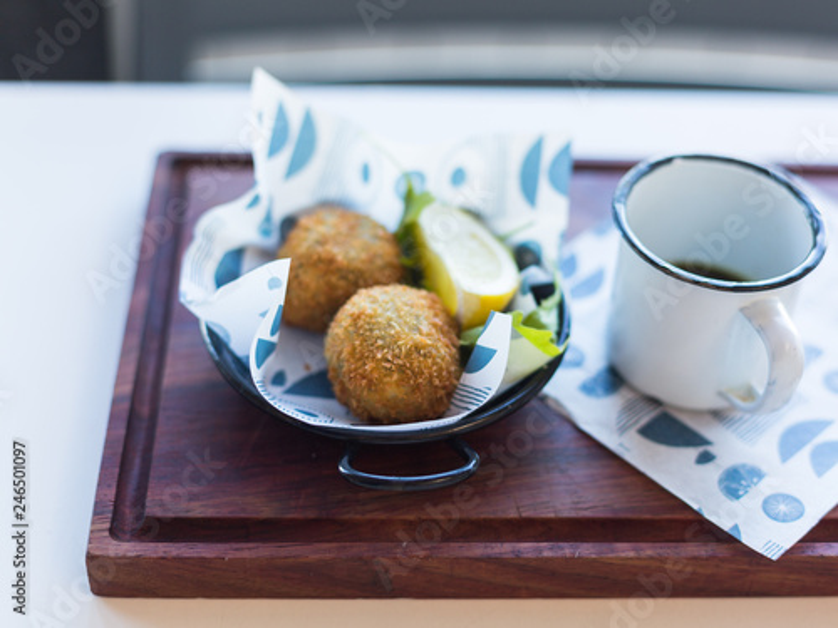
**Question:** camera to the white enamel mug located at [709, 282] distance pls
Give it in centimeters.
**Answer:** 53 centimeters

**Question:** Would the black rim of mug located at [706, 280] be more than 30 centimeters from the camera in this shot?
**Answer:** yes

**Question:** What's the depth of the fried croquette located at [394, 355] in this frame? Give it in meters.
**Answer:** 0.53 meters

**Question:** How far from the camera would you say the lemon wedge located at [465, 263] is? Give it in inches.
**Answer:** 23 inches

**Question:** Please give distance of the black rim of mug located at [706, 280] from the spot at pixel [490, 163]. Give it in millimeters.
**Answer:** 119 millimeters

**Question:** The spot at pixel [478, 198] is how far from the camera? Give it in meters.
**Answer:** 0.61 meters

